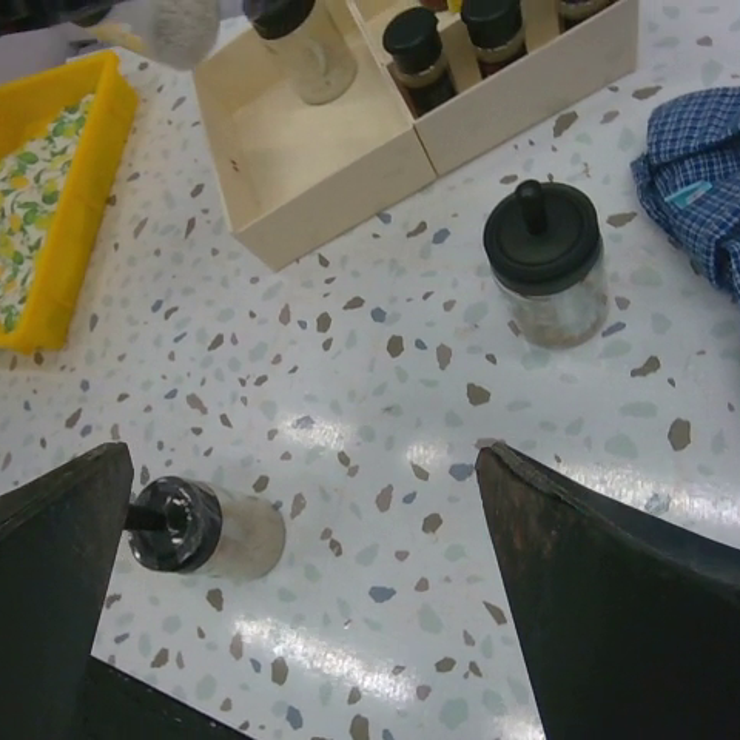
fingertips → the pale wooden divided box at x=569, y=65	43.0 cm
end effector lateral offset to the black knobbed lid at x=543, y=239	13.3 cm right
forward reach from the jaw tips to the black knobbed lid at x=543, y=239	19.3 cm
